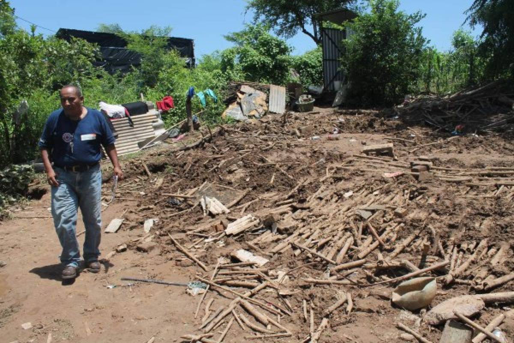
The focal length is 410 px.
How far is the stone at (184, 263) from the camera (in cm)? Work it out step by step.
Edges: (175, 262), (193, 262)
Real span: about 22.7 cm
Apparent span = 193 - 175 = 18 px
Depth = focal length * real span / apparent span = 410 * 22.7 / 18 = 517.1 cm
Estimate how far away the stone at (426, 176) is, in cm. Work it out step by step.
Edges: (418, 176), (433, 176)
Real span: about 24.9 cm
Apparent span = 433 - 418 = 15 px
Depth = focal length * real span / apparent span = 410 * 24.9 / 15 = 680.6 cm
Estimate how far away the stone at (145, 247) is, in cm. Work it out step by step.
Edges: (136, 247), (155, 245)
Real span: about 27.1 cm
Apparent span = sqrt((155 - 136)^2 + (247 - 245)^2) = 19 px
Depth = focal length * real span / apparent span = 410 * 27.1 / 19 = 584.8 cm
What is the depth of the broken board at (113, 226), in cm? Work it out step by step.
Edges: (104, 232), (124, 219)
Real span: about 38.4 cm
Apparent span = sqrt((124 - 104)^2 + (232 - 219)^2) = 24 px
Depth = focal length * real span / apparent span = 410 * 38.4 / 24 = 656.0 cm
